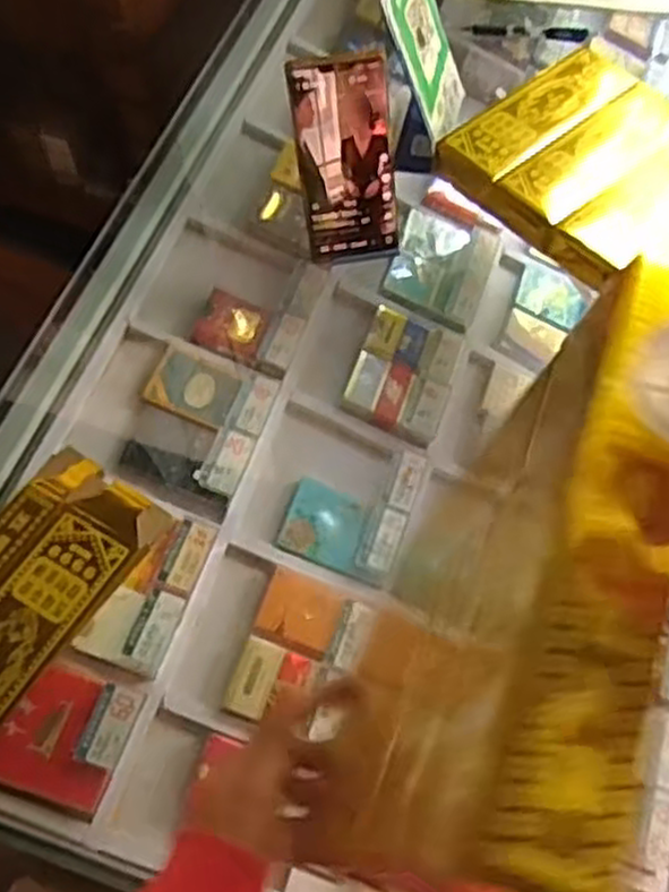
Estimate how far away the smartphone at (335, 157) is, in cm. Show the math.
Edge pixels: (335, 56), (356, 259)
Real size across the line of sight: about 16.2 cm
Size in pixels = sqrt((356 - 335)^2 + (259 - 56)^2) = 204 px
Focal length: about 850 px
Distance = focal length * real size / size in pixels = 850 * 16.2 / 204 = 67.5 cm
